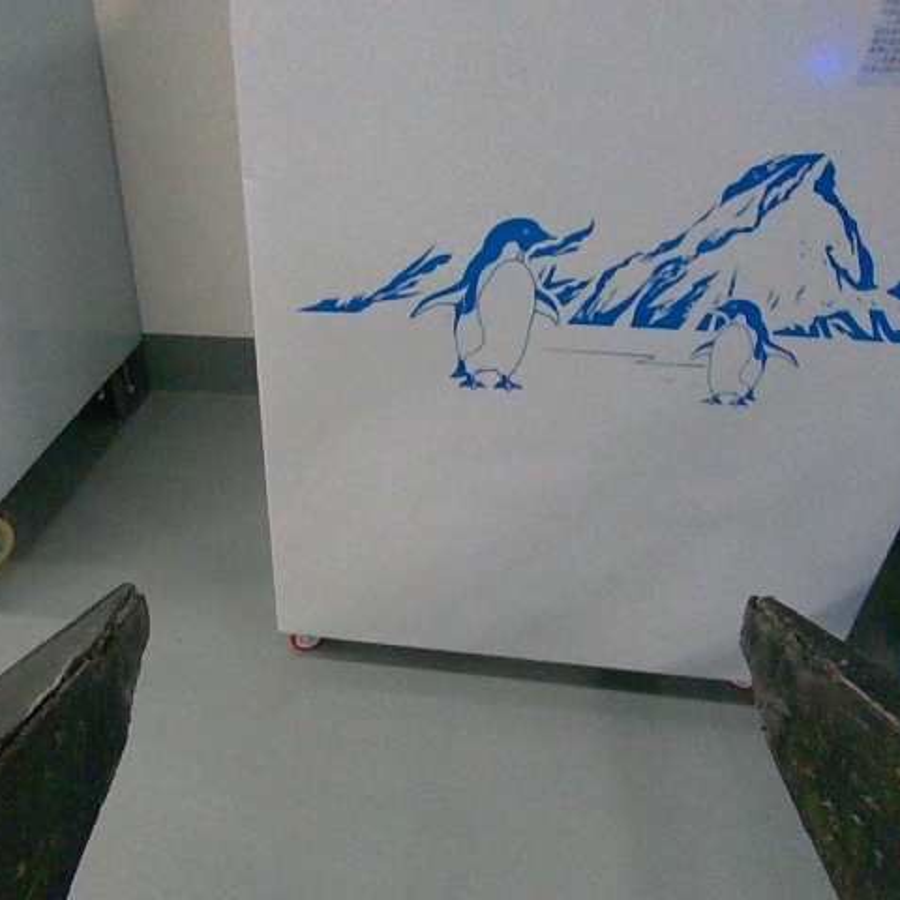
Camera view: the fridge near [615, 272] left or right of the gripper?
right
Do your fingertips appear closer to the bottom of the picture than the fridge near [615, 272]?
yes
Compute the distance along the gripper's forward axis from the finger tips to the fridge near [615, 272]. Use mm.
399
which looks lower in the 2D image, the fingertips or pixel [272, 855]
pixel [272, 855]
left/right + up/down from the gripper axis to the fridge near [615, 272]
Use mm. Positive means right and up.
(146, -66)
